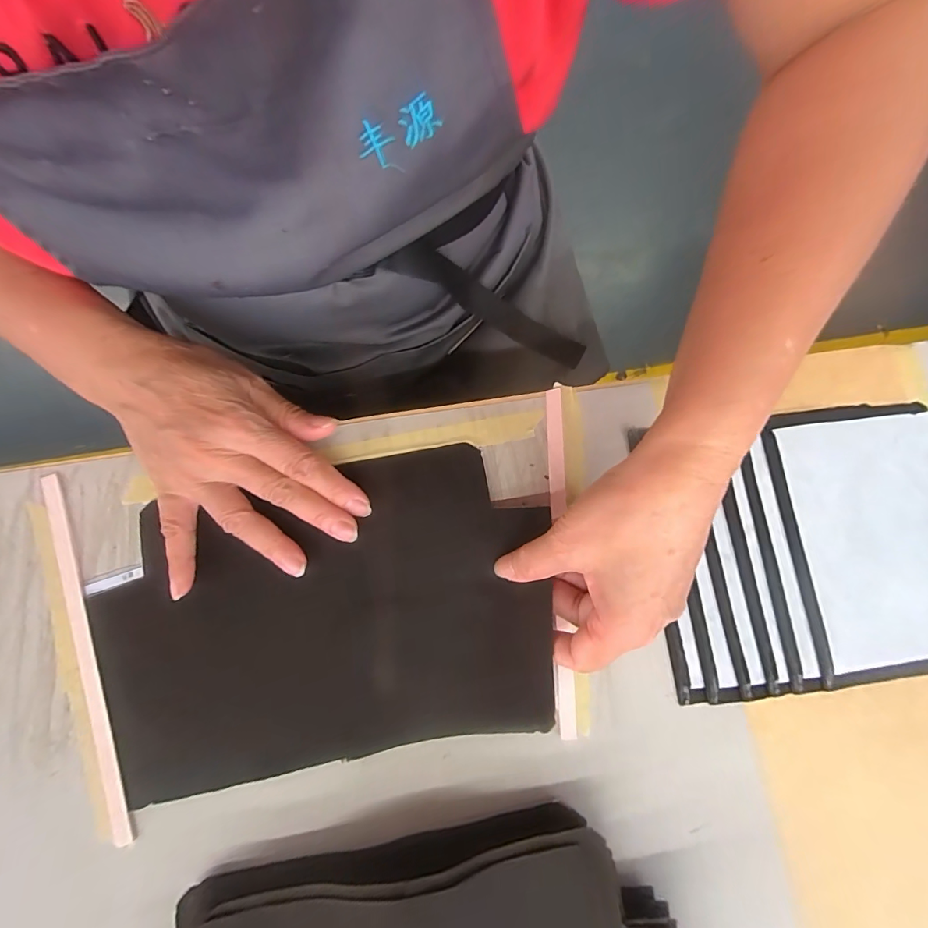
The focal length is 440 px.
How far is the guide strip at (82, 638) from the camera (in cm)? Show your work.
Edges: (50, 473), (125, 847)
Physical size ≈ 22.6 cm
Apparent size = √((125 - 50)² + (847 - 473)²) = 381 px
Depth = focal length × physical size / apparent size = 440 × 22.6 / 381 = 26.1 cm
